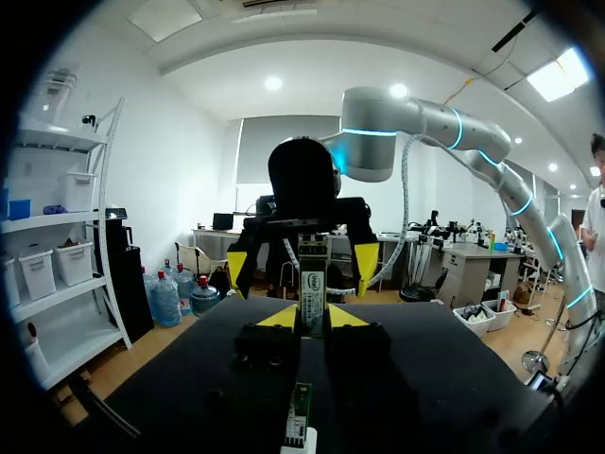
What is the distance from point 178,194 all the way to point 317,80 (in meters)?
2.15

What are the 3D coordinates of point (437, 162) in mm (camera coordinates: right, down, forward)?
(1981, -1090, 2555)

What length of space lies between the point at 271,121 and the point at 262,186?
1099 millimetres

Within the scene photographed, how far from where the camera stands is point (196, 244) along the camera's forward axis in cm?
248.1

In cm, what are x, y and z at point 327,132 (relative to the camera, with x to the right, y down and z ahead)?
(24.1, -150.1, 277.3)

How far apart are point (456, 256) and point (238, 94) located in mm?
3129

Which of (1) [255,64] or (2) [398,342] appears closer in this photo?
(2) [398,342]

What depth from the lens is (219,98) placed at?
206.5 centimetres

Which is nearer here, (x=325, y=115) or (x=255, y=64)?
(x=255, y=64)

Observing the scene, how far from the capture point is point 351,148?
30.9 cm

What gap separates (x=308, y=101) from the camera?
232.7 centimetres

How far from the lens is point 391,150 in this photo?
0.30m

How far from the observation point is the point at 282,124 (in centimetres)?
280.9

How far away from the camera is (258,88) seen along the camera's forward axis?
1.95 metres

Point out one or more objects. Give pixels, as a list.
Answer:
- slim silver optical module [312, 285]

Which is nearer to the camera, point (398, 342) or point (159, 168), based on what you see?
point (398, 342)

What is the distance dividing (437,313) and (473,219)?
104.79 inches

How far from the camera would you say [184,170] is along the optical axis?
6.897ft
